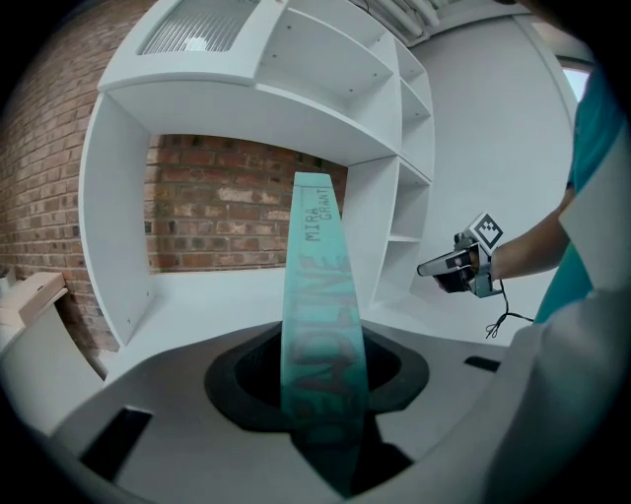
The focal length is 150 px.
**Question:** How far from the camera would you say the brick wall seen at x=228, y=207 is in centimetres?
**Answer:** Roughly 46.6 centimeters.

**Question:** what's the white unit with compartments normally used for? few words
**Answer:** Storing or displaying things

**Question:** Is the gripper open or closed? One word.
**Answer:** Closed

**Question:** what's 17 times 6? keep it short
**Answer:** 102

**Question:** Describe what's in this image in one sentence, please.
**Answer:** A wrist-camera view of a teal book held upright in front of a white shelving unit and a brick wall, with a person's arm wearing a tracking device on the right.

